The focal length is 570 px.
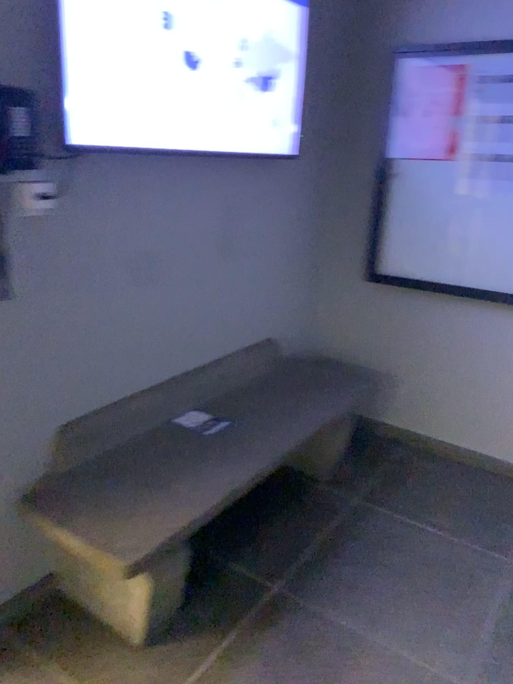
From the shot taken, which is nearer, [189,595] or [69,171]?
[69,171]

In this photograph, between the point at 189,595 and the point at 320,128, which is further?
the point at 320,128

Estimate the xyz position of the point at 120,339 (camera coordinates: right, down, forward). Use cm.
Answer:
(-50, 2, 209)

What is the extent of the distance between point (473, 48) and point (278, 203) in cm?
109

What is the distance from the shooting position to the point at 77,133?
5.47ft

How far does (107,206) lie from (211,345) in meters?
0.90

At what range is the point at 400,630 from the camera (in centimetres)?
189

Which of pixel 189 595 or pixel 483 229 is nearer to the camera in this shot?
pixel 189 595

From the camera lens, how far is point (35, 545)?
1.91m

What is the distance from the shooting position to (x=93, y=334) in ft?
6.47

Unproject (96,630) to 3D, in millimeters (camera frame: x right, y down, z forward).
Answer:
(-516, 959, 1832)

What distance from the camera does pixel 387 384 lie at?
3121 millimetres

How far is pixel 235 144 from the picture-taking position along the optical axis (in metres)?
2.30

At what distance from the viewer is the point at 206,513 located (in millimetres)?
1735

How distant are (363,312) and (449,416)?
2.32 feet

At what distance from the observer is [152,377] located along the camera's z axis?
90.0 inches

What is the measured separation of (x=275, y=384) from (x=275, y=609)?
1.03 m

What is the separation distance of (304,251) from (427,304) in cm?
72

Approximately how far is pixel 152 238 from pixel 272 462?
37.4 inches

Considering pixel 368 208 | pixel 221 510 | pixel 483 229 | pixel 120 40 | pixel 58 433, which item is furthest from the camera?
pixel 368 208

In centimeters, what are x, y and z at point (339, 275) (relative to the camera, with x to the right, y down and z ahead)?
(46, -33, 312)

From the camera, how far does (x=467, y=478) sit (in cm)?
282

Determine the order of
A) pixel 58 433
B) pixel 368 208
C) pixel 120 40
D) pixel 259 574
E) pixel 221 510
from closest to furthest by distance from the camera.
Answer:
pixel 120 40 < pixel 58 433 < pixel 259 574 < pixel 221 510 < pixel 368 208
